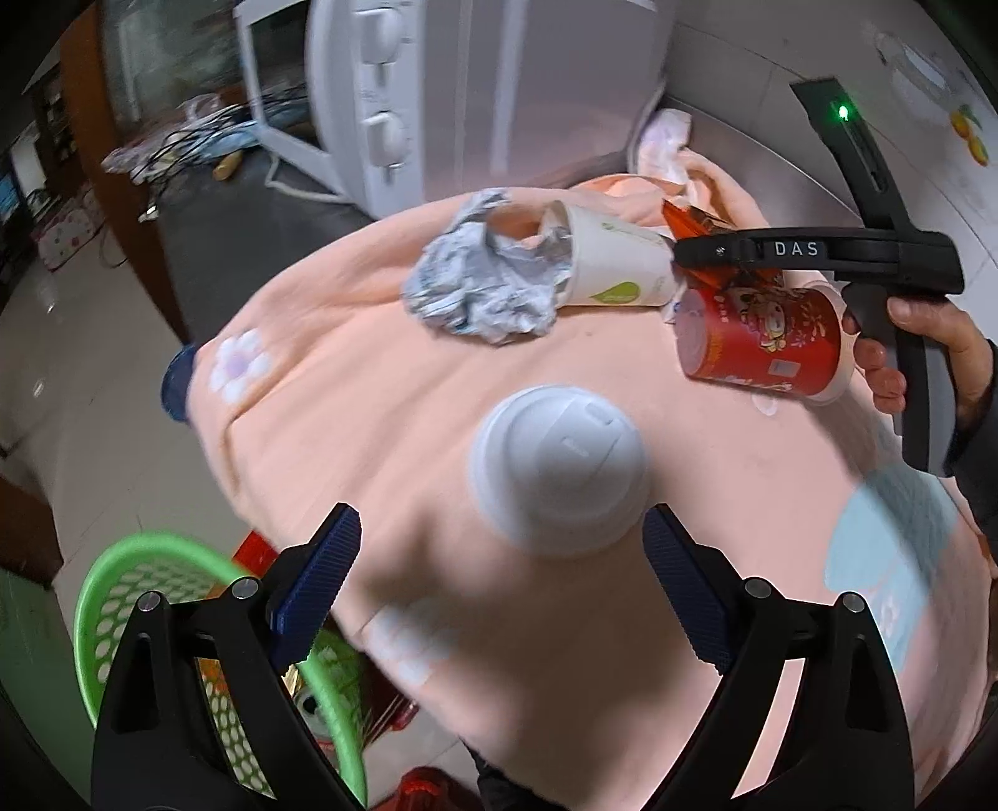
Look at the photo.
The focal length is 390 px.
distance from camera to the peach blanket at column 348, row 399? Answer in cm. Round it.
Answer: 20
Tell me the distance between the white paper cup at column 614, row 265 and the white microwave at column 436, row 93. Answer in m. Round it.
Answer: 0.14
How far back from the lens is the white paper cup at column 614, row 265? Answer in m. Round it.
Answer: 0.21
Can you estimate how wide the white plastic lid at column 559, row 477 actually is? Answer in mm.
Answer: 87
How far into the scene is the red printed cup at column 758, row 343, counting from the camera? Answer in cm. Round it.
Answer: 18
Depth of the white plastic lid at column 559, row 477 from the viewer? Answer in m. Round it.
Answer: 0.17
